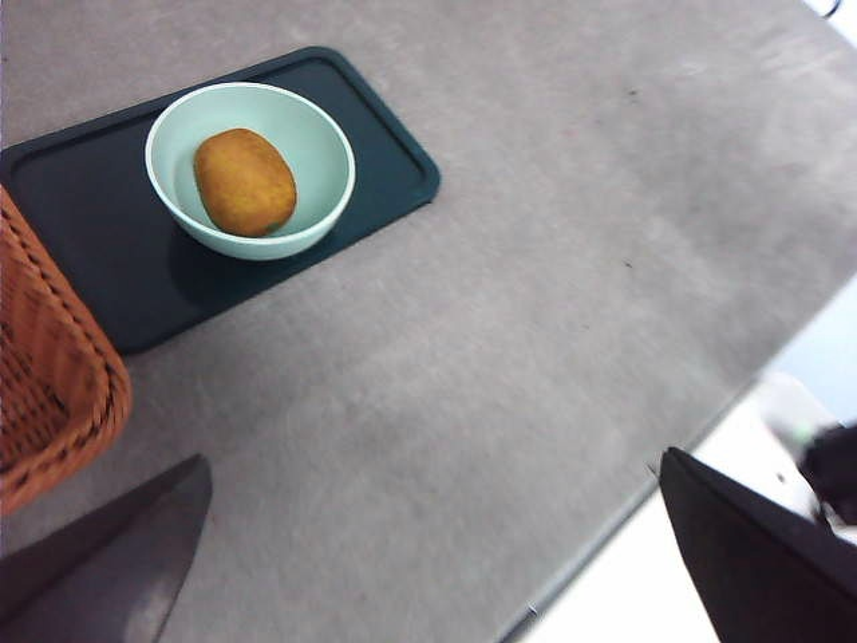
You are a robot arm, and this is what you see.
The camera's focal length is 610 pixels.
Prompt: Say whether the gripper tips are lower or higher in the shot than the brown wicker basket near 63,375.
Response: lower

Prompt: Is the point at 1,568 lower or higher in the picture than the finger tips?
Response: lower

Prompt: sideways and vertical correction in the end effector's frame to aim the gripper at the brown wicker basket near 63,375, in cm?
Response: 19.3 centimeters to the left and 6.4 centimeters down

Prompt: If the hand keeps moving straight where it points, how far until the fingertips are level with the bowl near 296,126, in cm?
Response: 32.7 centimeters

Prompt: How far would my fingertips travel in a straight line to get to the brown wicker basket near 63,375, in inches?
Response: 10.6 inches

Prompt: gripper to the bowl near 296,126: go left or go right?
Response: left

